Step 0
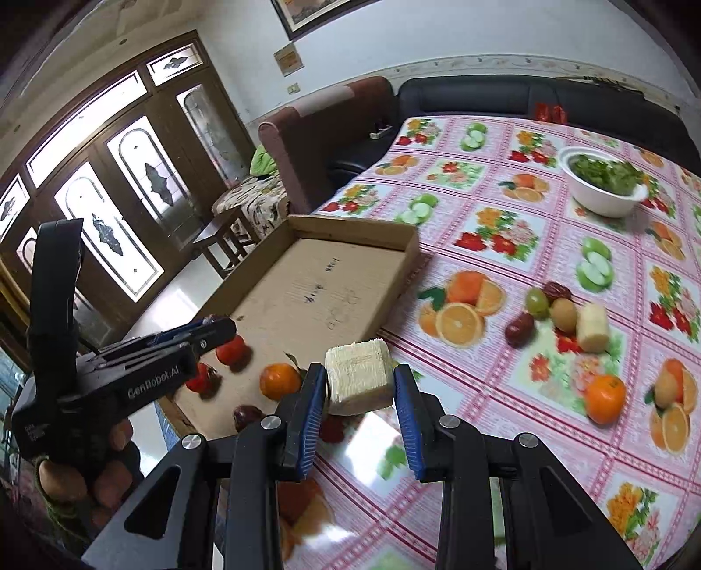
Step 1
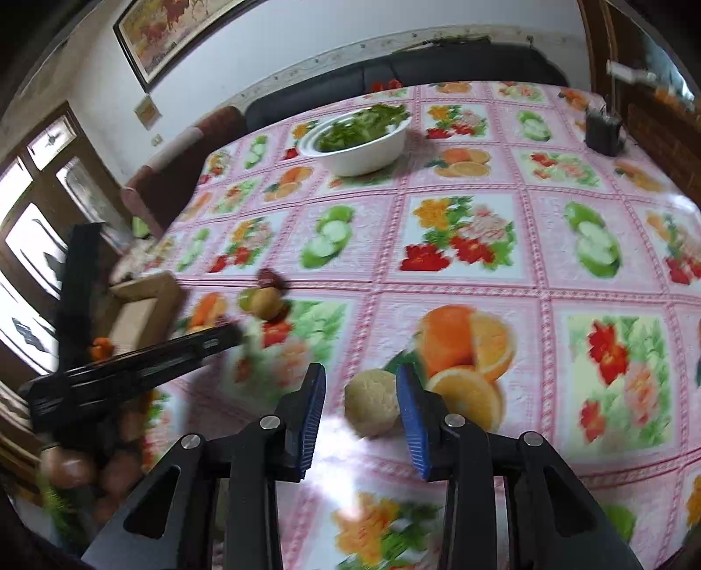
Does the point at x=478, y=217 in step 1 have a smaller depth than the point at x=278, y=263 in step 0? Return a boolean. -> true
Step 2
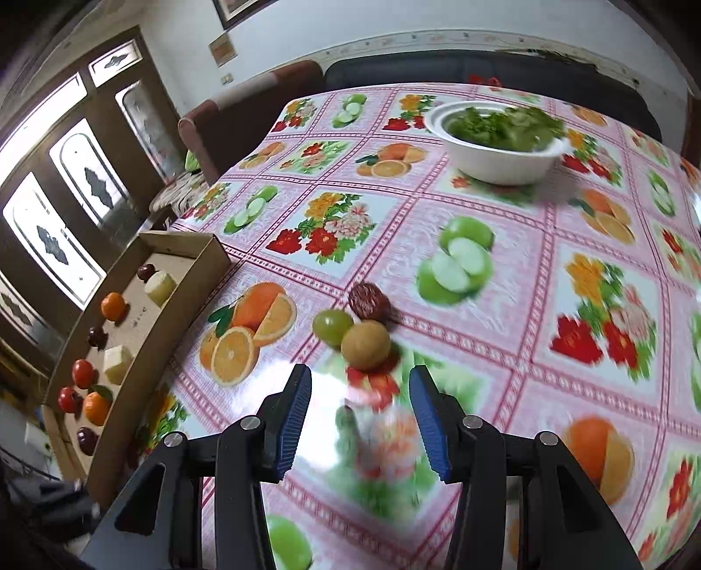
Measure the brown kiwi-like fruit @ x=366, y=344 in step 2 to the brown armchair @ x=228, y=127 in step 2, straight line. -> 1413 mm
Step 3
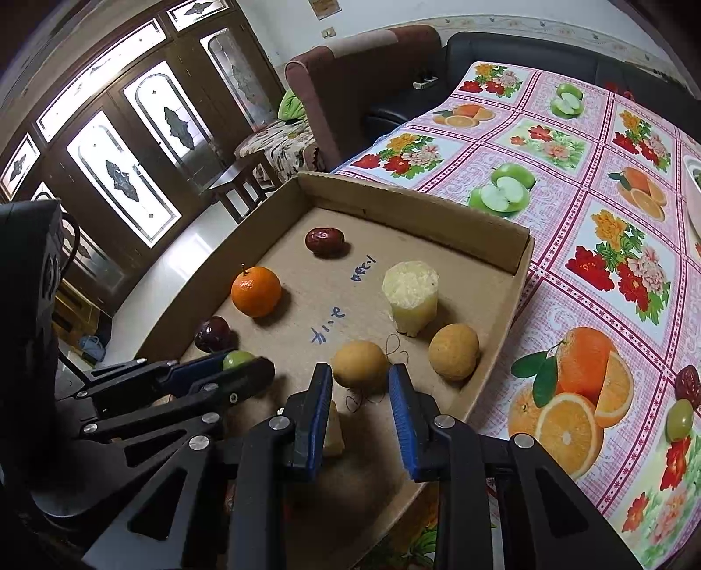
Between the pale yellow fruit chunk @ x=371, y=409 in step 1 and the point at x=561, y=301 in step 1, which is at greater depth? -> the point at x=561, y=301 in step 1
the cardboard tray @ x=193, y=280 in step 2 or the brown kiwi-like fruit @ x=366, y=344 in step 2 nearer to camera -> the brown kiwi-like fruit
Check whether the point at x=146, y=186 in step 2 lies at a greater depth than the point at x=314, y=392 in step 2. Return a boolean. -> true
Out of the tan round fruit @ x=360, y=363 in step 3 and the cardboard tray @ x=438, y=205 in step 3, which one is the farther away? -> the cardboard tray
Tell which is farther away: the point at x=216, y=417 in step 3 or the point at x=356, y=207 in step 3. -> the point at x=356, y=207 in step 3
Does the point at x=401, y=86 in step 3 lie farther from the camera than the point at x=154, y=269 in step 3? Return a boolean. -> false
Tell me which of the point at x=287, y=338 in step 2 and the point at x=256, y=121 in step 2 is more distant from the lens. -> the point at x=256, y=121 in step 2
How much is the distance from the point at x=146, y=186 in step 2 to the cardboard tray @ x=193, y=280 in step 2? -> 3218 mm
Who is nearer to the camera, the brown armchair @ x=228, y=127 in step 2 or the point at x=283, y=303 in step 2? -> the point at x=283, y=303 in step 2
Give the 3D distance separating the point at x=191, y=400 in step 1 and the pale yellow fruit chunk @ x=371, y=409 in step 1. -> 176 mm
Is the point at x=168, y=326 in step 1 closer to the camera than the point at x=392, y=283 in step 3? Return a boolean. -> false
